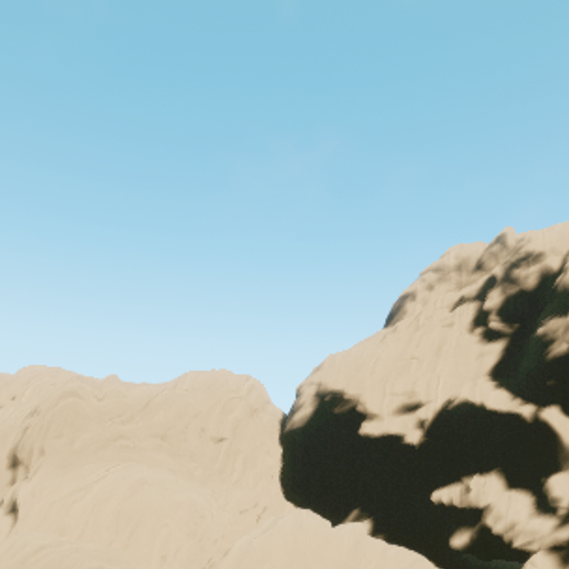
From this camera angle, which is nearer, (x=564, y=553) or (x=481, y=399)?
(x=564, y=553)

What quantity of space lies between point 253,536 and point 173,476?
8785 mm

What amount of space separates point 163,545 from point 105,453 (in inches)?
359

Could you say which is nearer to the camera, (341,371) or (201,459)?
(201,459)

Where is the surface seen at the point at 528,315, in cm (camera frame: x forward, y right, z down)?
(4546, 1871, 263)

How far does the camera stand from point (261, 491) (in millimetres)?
45249

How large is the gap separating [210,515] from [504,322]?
1031 inches

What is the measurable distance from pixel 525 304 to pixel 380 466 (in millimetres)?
16721

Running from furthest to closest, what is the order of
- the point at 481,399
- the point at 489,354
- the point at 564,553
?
the point at 489,354 → the point at 481,399 → the point at 564,553

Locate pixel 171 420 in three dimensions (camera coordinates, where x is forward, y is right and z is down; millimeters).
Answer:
(46785, -8947, 11009)

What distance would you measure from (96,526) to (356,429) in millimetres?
21474

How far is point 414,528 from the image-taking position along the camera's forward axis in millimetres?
39947

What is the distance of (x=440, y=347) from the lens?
1885 inches

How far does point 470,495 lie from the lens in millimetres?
36107

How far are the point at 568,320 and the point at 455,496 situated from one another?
43.0 ft

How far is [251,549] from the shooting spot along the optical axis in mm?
31259

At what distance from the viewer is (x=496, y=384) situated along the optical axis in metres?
39.6

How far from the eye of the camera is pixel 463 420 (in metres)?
40.0

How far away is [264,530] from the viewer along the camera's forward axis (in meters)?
32.9

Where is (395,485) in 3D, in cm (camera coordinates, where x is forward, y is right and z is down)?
(4233, 813, 1486)

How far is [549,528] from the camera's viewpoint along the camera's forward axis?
3030cm

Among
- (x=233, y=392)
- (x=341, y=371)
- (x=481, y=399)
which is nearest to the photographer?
(x=481, y=399)

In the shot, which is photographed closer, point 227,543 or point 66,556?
point 66,556
